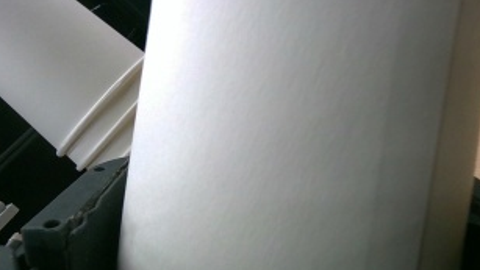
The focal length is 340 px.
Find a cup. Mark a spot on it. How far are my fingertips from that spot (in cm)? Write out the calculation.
Where the fingertips would meet: at (268, 172), depth ≈ 11.2 cm
Cup: at (302, 159), depth ≈ 5.2 cm
Ahead = object depth − fingertip depth = 5.2 − 11.2 = -6.0 cm
Right of the fingertips ≈ 0.0 cm
Down from the fingertips ≈ -0.5 cm
Distance = √(ahead² + right² + down²) = √((-6.0)² + 0.0² + (-0.5)²) = 6.0 cm
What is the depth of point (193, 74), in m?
0.056
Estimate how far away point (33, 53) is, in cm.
18.3
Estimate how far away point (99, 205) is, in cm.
7.2
